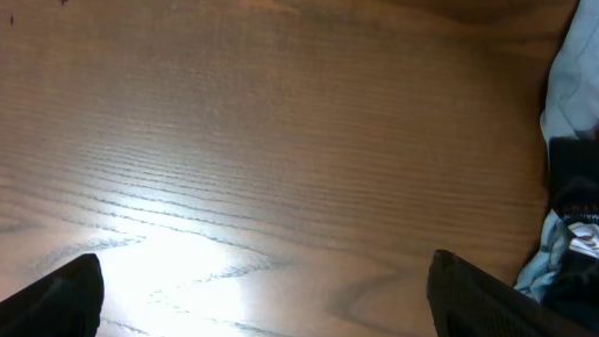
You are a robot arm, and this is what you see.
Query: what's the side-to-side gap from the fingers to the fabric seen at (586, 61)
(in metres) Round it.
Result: 0.23 m to the right
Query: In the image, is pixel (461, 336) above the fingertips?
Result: No
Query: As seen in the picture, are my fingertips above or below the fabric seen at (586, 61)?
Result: Below
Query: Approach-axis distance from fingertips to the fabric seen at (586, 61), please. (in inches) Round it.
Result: Around 8 in
